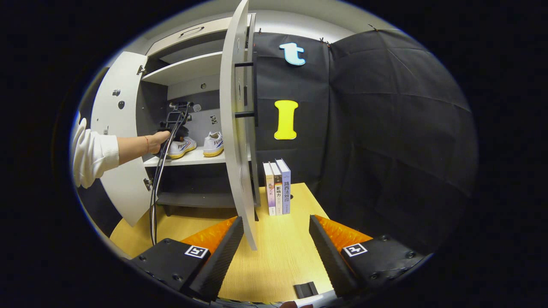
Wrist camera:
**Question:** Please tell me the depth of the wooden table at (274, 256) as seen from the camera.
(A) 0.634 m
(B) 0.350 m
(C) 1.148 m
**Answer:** (B)

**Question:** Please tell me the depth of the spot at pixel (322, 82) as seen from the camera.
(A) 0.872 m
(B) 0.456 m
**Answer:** (A)

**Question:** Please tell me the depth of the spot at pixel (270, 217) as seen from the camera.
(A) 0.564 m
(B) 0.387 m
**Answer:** (A)

